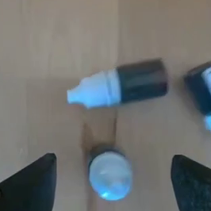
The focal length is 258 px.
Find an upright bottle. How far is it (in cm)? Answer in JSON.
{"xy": [110, 174], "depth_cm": 10.1}
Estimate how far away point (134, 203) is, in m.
0.143
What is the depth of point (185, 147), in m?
0.140
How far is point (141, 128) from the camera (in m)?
0.139
